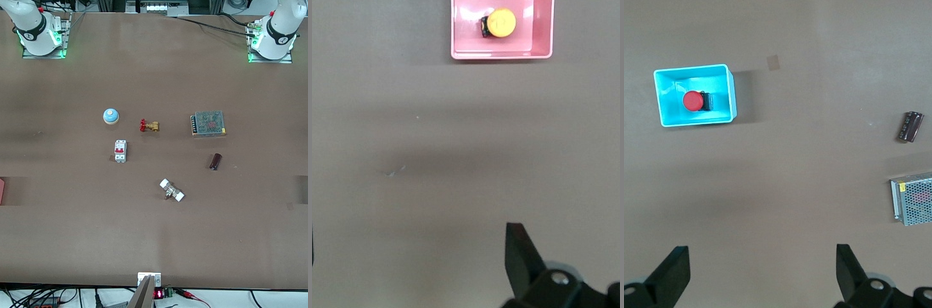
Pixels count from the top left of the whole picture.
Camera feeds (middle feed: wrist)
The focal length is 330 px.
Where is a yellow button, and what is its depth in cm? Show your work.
Position in the image: (501, 23)
Opposite edges: (498, 8), (498, 37)
Apparent span = 37 - 8 = 29 px
Real span ~ 4.0 cm
Distance = focal length * real span / apparent span = 330 * 4.0 / 29 = 45.5 cm
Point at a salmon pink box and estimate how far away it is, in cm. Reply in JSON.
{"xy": [544, 16], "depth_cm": 48.2}
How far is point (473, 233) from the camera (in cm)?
59.0
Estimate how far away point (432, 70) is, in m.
0.538
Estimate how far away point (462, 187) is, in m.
0.574
